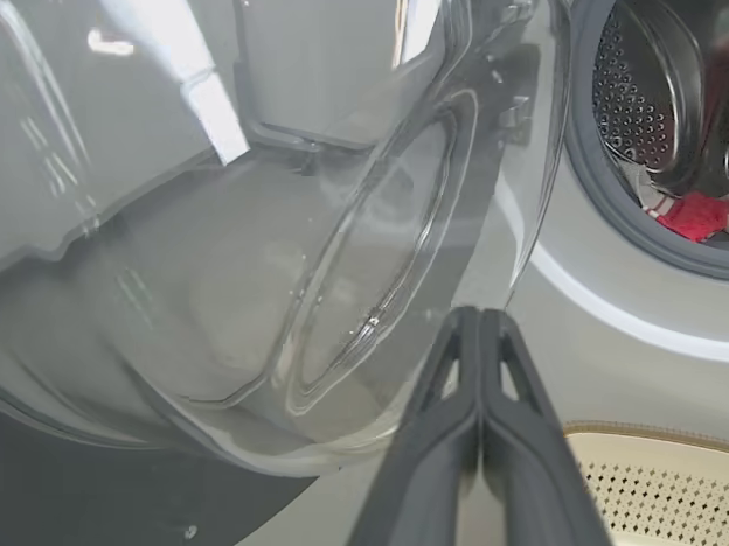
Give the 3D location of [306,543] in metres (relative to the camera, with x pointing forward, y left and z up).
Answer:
(0.584, 0.054, -0.269)

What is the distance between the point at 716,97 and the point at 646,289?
342 mm

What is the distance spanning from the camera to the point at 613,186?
450mm

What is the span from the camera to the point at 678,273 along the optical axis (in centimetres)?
45.8

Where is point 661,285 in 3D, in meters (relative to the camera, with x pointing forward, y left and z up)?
(0.470, -0.266, -0.012)

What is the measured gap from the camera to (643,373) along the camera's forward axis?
502mm

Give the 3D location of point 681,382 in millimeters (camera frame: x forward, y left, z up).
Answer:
(487, -297, -105)

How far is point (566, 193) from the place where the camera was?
1.543 ft

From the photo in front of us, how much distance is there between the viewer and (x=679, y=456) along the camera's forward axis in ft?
1.63

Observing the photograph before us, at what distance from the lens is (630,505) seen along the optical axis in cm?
53.3

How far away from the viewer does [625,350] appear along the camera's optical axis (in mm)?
497

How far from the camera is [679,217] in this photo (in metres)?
0.47

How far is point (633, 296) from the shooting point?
48.7 cm
